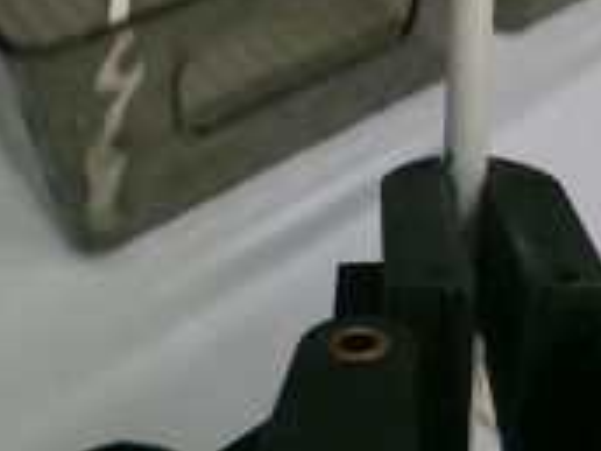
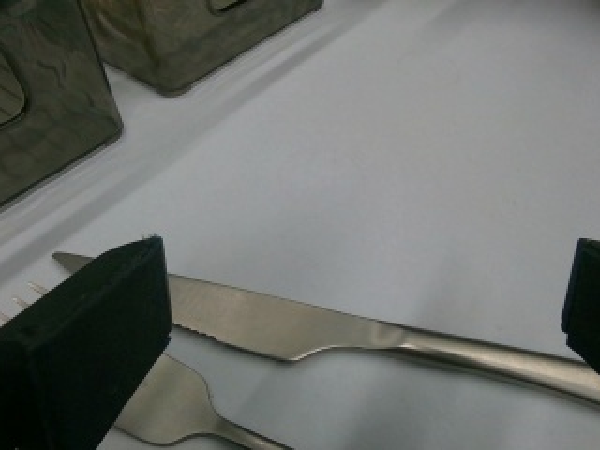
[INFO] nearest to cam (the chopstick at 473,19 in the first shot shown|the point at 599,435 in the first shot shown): The point at 599,435 in the first shot shown
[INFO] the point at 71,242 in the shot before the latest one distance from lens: 23.1 cm
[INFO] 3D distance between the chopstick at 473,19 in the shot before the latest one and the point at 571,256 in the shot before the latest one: 4.5 cm
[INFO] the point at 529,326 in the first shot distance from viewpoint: 7.5 cm
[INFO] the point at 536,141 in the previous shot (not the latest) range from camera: 26.2 cm
